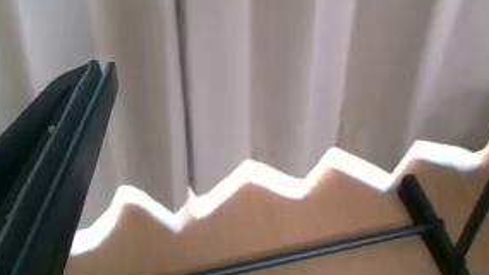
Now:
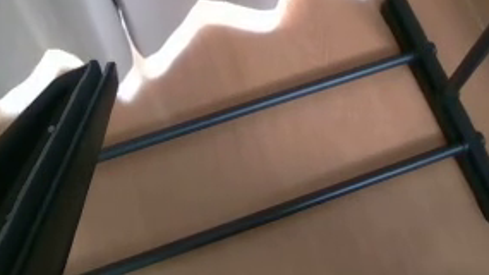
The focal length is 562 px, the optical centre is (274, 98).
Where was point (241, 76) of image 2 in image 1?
[278, 234]
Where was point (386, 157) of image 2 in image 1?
out of view
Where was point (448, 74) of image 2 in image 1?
[454, 242]
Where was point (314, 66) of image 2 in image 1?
[341, 231]
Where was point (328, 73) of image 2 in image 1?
[352, 237]
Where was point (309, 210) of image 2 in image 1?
out of view
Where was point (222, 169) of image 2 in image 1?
out of view
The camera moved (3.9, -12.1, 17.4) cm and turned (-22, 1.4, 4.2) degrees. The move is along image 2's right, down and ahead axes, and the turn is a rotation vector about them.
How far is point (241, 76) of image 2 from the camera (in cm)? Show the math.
Match in image 1: (278, 234)
Lens distortion: small
Corrected for the turn = (278, 234) rotated by (22, -1.4, -4.2) degrees = (266, 15)
Parallax in y = 15 - 76 = -61 px
Pixels from centre = 15 - 98 = -83 px
Depth = (focal length · move down - pixels from centre · move ahead) / parallax = (562 · (-12.1) - (-83) · 17.4) / (-61) = (-6800.2 - (-1444.2)) / (-61) = -5356 / (-61) = 87.8 cm
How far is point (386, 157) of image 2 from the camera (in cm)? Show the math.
Match in image 1: out of view, so can't triangulate
Depth ≈ 83.8 cm
